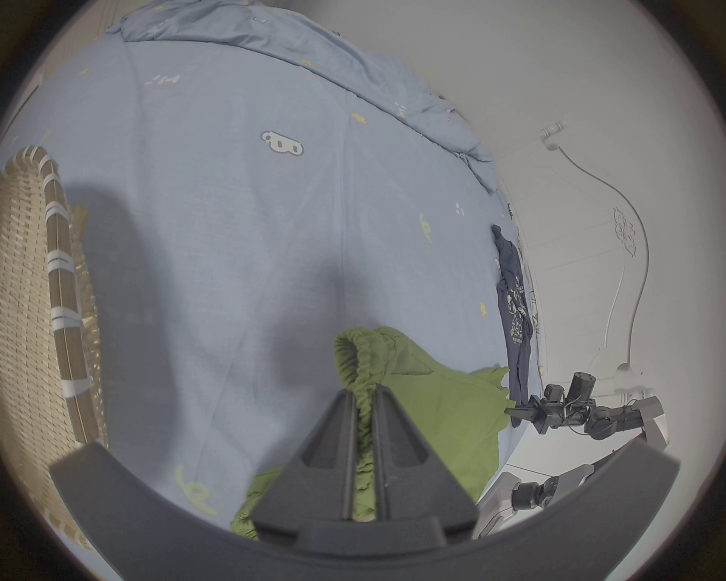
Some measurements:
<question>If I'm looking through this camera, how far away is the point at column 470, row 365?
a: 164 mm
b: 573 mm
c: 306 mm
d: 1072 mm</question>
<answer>c</answer>
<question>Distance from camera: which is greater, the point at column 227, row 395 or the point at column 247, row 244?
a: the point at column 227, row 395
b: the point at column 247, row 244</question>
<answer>b</answer>
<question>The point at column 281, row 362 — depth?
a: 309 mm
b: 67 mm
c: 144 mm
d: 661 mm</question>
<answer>c</answer>
